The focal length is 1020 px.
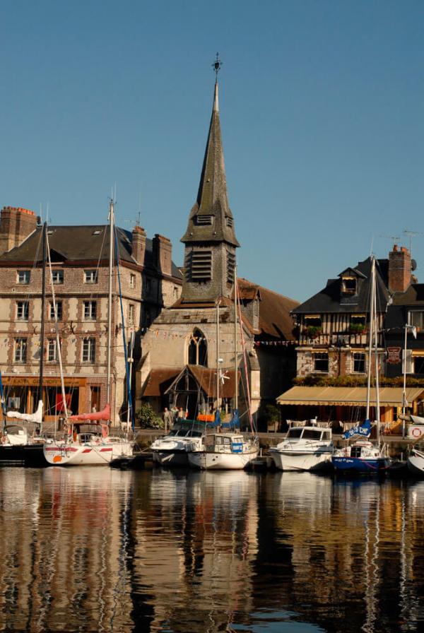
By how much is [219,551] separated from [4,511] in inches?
392

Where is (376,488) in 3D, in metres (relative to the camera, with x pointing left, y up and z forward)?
(-7.10, -7.44, 44.22)

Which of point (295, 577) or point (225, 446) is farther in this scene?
point (225, 446)

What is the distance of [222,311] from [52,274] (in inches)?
460

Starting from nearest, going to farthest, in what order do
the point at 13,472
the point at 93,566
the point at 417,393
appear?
the point at 93,566
the point at 13,472
the point at 417,393

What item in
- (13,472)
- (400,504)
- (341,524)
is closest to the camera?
(341,524)

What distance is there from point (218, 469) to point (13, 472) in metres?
10.1

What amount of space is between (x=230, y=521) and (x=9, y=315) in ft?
124

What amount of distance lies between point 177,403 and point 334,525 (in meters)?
32.7

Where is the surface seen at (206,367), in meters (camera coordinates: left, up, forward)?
(0.34, -3.20, 64.75)

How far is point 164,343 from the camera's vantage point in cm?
6519

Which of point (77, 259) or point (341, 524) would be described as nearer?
point (341, 524)

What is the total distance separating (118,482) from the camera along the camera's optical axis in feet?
147

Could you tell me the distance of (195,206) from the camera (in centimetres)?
6788

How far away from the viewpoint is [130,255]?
68.7 m

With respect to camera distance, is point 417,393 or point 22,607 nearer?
point 22,607

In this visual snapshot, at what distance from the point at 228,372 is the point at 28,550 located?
37.8 m

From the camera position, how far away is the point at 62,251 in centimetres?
6750

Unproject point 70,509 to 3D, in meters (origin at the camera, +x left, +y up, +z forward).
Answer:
(4.78, -6.53, 34.53)

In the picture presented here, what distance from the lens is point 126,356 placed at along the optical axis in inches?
2306

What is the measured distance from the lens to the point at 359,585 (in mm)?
22453

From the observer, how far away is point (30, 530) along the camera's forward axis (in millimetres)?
29609

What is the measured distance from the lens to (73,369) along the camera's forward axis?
65750mm
